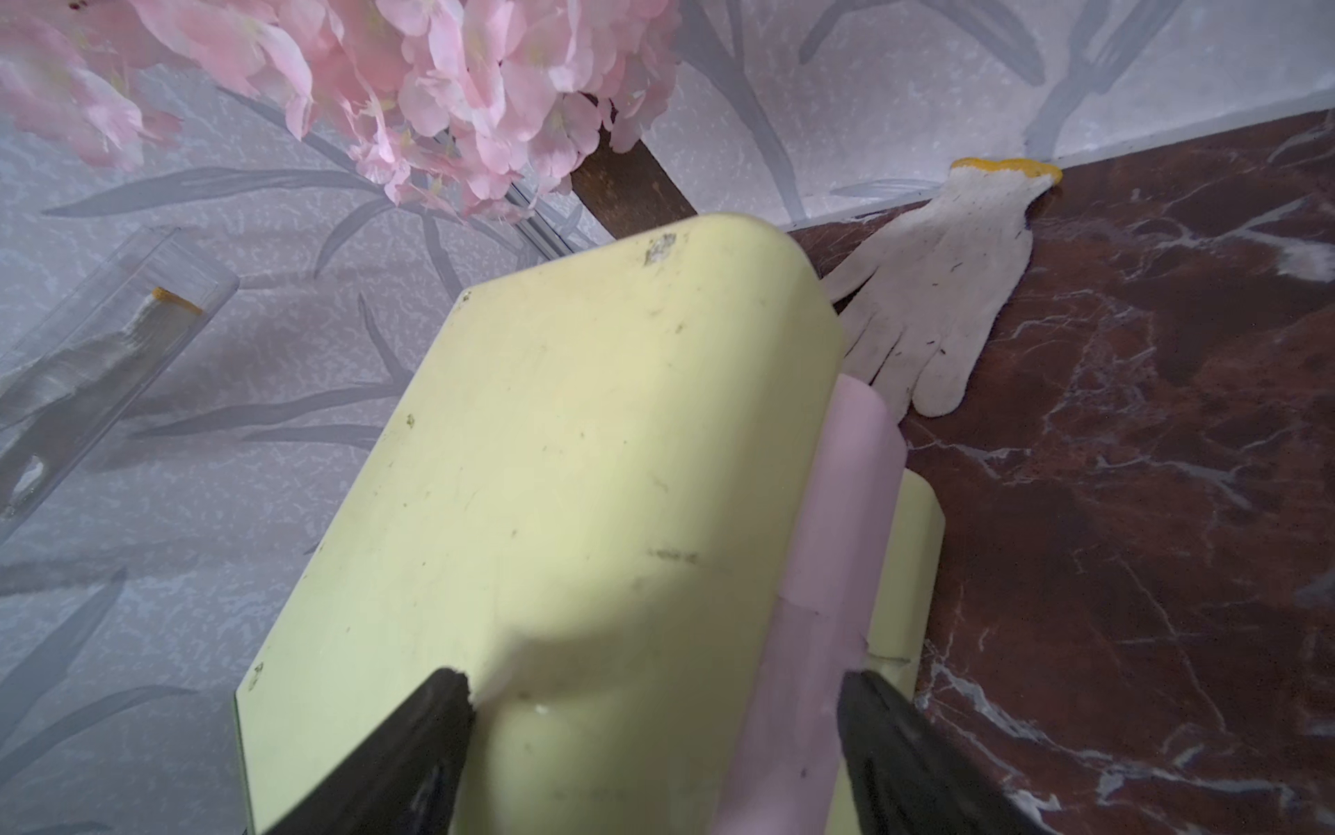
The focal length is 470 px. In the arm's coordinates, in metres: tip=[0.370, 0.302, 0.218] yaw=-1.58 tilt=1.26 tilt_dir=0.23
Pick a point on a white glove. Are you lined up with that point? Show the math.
White glove: at (932, 288)
Spot straight below the gripper: (655, 688)
Offset right in the image: about 0.106 m
Offset up in the image: about 0.272 m
Image right, in the arm's axes = (cos(yaw), sin(yaw)) = (cos(-1.58), sin(-1.58)) = (-0.009, -1.000)
Image up, in the arm's axes = (-sin(yaw), cos(yaw)) = (1.000, -0.009)
Move = offset right * image right + offset up * image up = 0.106 * (-0.009, -1.000) + 0.272 * (1.000, -0.009) = (0.271, -0.108) m
New position = tip + move = (0.370, 0.302) + (0.271, -0.108) = (0.641, 0.194) m
Distance to move = sqrt(0.271^2 + (-0.108)^2) = 0.292 m
Lined up (within 0.02 m)? 0.292 >= 0.02, so no
